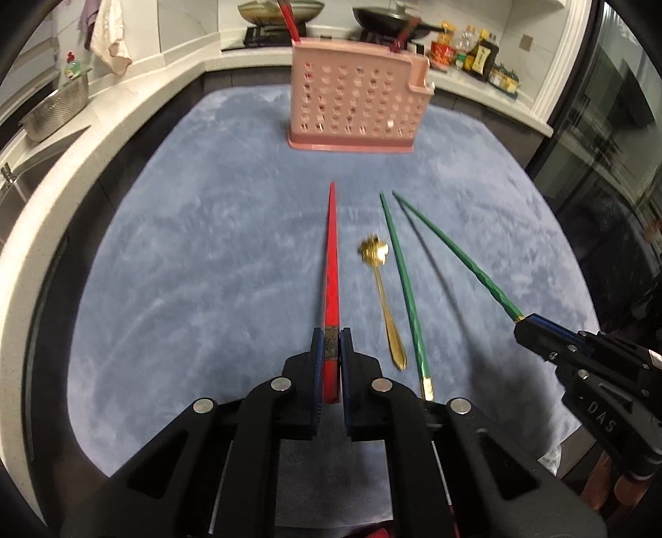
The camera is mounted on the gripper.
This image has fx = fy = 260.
Operator: What depth would a depth sensor at the camera report for the point at [440, 288], in centimeters?
Robot: 22.5 cm
Operator: How far apart, point to point, are the point at [440, 288] and the point at [176, 308], in centimeters?
Robot: 23.8 cm
Operator: What depth does the camera see the point at [176, 308] at, in centimeters?
Robot: 18.4 cm
Operator: is the point at [534, 250] nearer to camera compared to the point at [242, 248]
Return a boolean.
Robot: False
